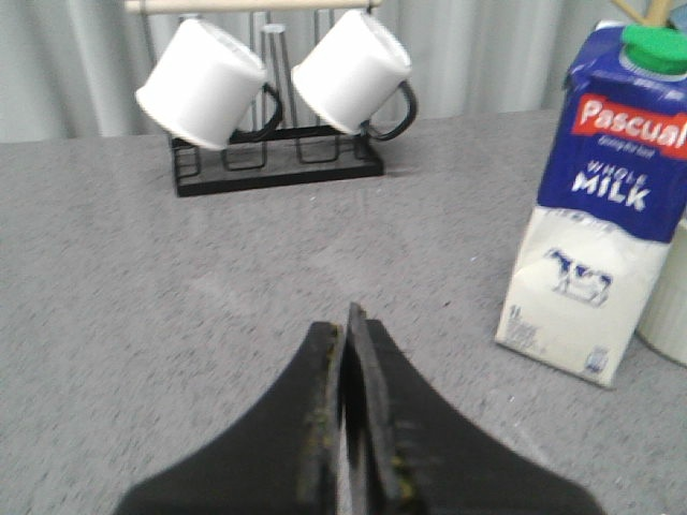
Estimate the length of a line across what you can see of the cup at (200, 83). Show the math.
Actual span ~ 12.1 cm
Endpoints: (160, 58), (272, 130)
Span in pixels = sqrt((272 - 160)**2 + (130 - 58)**2) = 133 px
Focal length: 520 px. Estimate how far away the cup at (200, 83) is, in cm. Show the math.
Distance = focal length * actual span / span in pixels = 520 * 12.1 / 133 = 47.3 cm
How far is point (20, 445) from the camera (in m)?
0.295
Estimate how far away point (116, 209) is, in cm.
51.5
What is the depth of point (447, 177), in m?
0.582
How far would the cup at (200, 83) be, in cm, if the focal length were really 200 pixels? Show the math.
Distance = focal length * actual span / span in pixels = 200 * 12.1 / 133 = 18.2 cm
